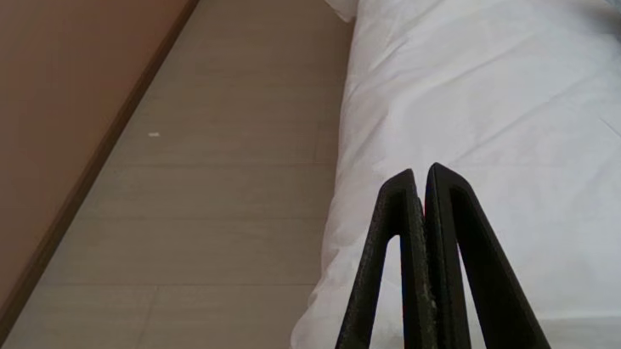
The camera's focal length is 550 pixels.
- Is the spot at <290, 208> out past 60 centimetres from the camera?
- Yep
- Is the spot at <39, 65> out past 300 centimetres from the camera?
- Nope
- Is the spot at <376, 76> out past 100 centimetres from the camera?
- Nope
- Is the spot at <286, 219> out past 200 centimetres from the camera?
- Nope
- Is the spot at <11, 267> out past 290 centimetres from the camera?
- Nope
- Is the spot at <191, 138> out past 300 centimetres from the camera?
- Nope
